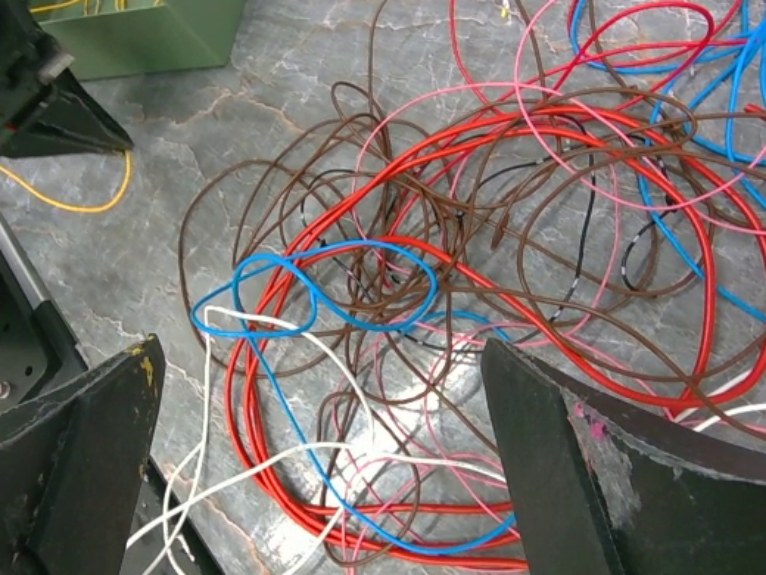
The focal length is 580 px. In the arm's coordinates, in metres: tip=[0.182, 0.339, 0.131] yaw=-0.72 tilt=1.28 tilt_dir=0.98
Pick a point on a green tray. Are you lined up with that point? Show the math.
Green tray: pixel (177, 24)
Spot straight below the gripper: (431, 416)
Offset right in the picture: about -0.119 m
Offset up in the picture: about 0.223 m
Picture right, in the arm's axes = (cos(yaw), sin(yaw)) = (cos(-0.72), sin(-0.72)) = (0.752, -0.659)
Picture up, in the arm's axes = (-sin(yaw), cos(yaw)) = (0.659, 0.752)
Move = offset right * picture right + offset up * picture up = -0.119 * (0.752, -0.659) + 0.223 * (0.659, 0.752) = (0.057, 0.246) m
Target = tip + move = (0.182, 0.339) + (0.057, 0.246) = (0.239, 0.585) m
Distance to move = sqrt(0.057^2 + 0.246^2) = 0.253 m
Lined up (within 0.02 m)? 0.253 >= 0.02, so no
